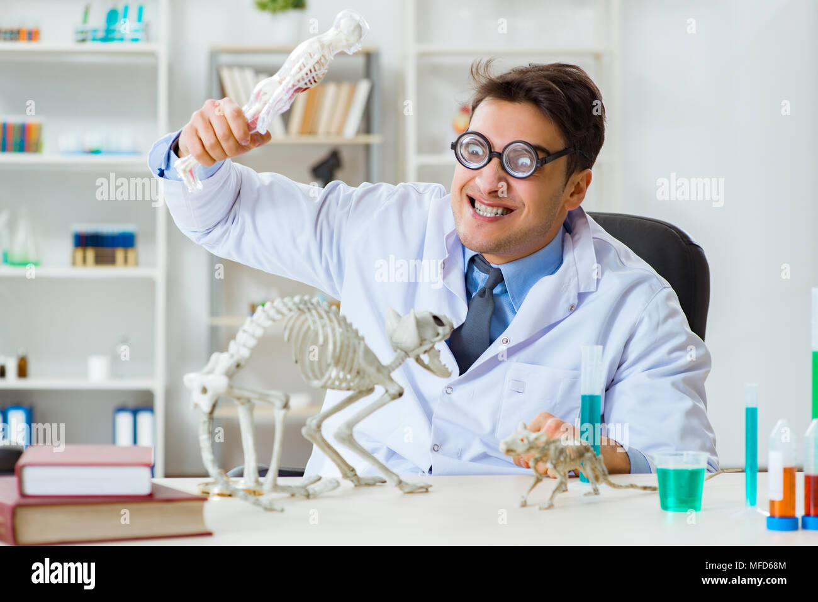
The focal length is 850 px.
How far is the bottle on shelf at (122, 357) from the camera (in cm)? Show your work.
Opposite edges: (122, 336), (121, 378)
Actual size: about 18.8 cm
Apparent size = sqrt((122 - 121)^2 + (378 - 336)^2) = 42 px
Depth = focal length * actual size / apparent size = 850 * 18.8 / 42 = 380.5 cm
